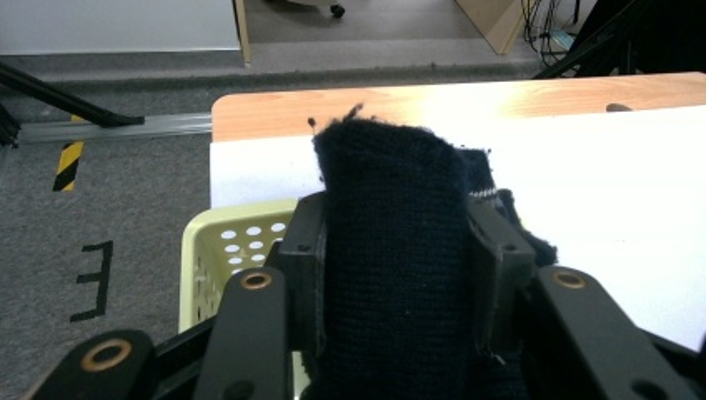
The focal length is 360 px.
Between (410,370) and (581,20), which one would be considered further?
(581,20)

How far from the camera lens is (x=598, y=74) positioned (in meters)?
1.429

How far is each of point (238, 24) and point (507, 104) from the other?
109.8 centimetres

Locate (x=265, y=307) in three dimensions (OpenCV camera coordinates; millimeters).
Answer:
(-15, 19, 63)

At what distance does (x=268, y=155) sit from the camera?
350 mm

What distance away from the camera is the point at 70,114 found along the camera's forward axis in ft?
3.740

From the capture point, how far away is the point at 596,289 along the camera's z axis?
2.63 inches

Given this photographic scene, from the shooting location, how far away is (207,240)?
217 millimetres

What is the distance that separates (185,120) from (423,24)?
120.6cm

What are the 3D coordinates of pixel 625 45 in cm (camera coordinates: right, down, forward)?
(99.2, -56.3, 130.7)

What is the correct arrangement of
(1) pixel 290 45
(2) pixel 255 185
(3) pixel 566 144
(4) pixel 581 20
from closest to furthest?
(2) pixel 255 185, (3) pixel 566 144, (1) pixel 290 45, (4) pixel 581 20

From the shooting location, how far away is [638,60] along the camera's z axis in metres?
1.328

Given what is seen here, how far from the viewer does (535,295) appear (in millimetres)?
69

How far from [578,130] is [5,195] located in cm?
131.1

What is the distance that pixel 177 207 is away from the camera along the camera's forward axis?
3.282 ft

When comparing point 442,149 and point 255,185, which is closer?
point 442,149

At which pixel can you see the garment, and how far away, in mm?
(397, 250), 82 mm
